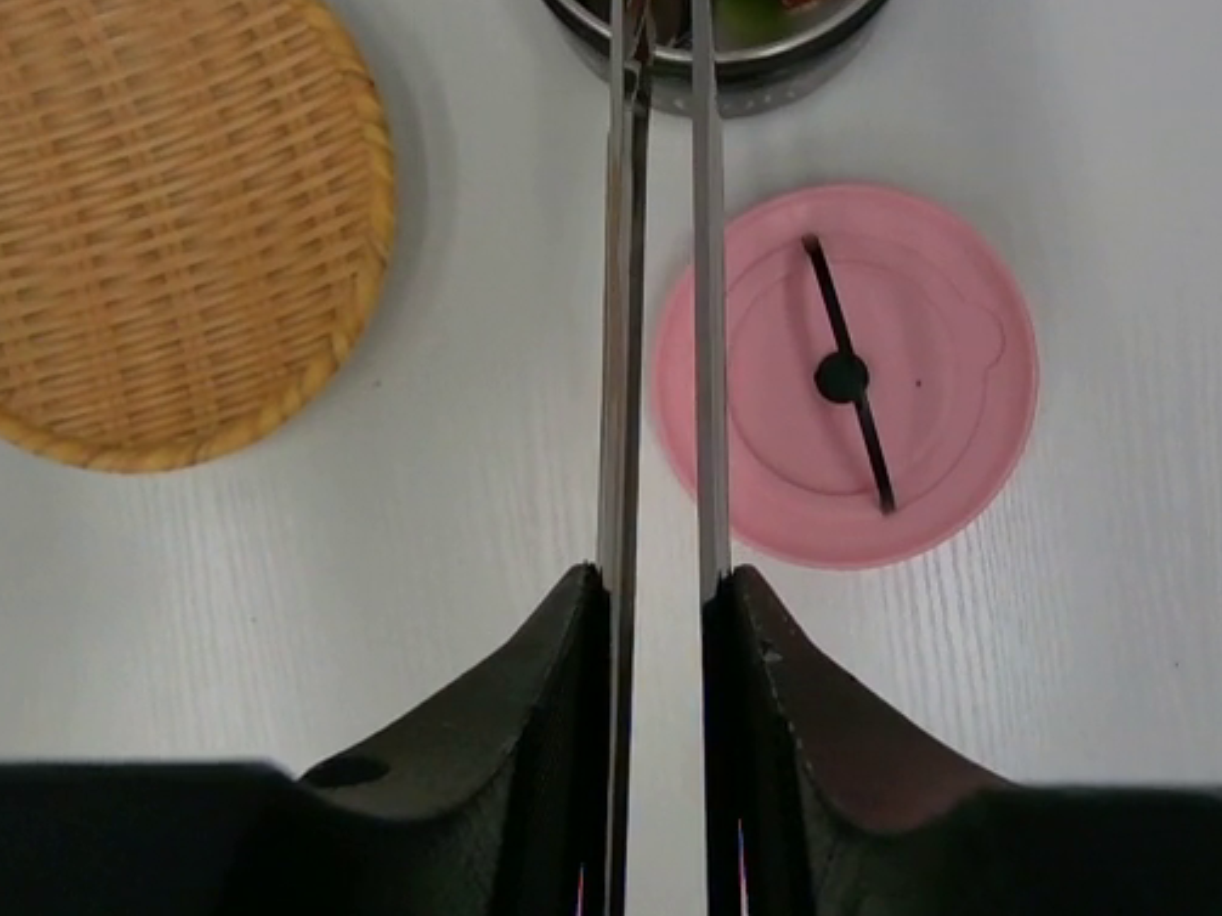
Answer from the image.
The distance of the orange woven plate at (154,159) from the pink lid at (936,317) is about 26.2 centimetres.
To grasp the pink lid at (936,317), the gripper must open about 9.6 centimetres.
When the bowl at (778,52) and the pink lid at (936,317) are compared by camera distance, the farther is the pink lid.
